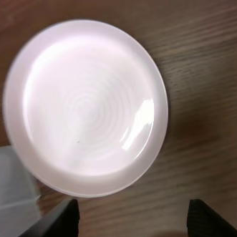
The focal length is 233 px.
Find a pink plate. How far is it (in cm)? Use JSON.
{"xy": [86, 106], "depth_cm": 26.3}
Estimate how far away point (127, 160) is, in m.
0.261
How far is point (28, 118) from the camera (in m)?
0.271
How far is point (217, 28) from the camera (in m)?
0.224
